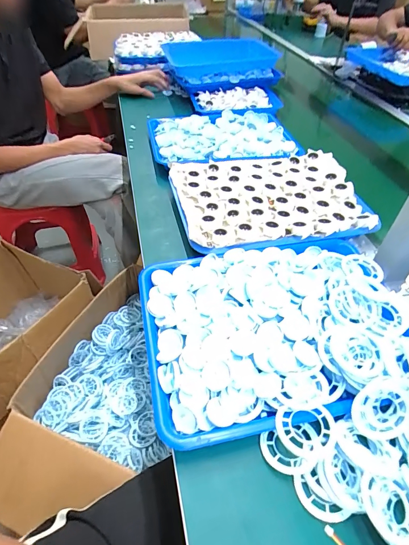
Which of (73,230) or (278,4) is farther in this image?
(278,4)

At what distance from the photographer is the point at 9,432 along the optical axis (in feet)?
2.006

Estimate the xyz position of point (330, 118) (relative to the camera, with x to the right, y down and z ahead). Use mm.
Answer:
(499, -612, 1309)

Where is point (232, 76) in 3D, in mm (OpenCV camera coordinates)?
(78, -556, 935)

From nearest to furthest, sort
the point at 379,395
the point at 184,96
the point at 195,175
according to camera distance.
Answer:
1. the point at 379,395
2. the point at 195,175
3. the point at 184,96

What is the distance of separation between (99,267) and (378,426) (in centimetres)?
130.5

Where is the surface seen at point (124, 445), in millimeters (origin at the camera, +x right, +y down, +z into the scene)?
(-171, 368, 702)

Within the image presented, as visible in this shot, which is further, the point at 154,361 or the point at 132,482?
the point at 132,482

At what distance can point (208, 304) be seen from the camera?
1.339 ft

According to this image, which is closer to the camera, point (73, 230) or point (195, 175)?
point (195, 175)

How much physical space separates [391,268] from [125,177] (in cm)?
74.2

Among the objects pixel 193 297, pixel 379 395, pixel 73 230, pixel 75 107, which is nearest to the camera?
pixel 379 395

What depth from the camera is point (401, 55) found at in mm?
1058

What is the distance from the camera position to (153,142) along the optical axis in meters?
0.739

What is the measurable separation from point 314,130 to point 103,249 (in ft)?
3.624

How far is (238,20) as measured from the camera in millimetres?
1950

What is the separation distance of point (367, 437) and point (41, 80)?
3.762 feet

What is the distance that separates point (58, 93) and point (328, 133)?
103.5 centimetres

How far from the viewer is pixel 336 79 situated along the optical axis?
45.40 inches

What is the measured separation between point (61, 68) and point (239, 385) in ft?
6.132

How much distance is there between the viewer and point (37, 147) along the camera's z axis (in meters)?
0.963

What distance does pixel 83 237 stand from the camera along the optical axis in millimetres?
1288

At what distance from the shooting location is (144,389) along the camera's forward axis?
81.6cm
